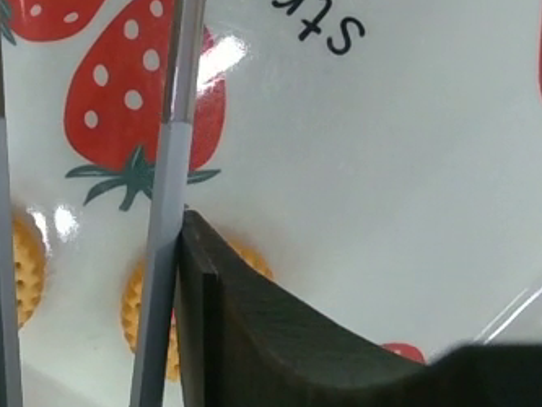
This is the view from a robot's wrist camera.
In this image, the depth of point 21,54 is roughly 18.1cm.
From the lens, point 445,15 is about 20.8cm away.
The direct distance between point 214,391 and point 518,329 works out to 17.9cm.
A string stretched from point 461,204 to point 445,15 would measure 6.0cm.
The photo places point 214,391 at a depth of 10.3cm.
In camera coordinates, point 450,70 has a depth of 21.5cm.
Point 518,329 is at a depth of 25.9cm.
Of the two, point 461,204 and point 257,292, the farther is point 461,204.
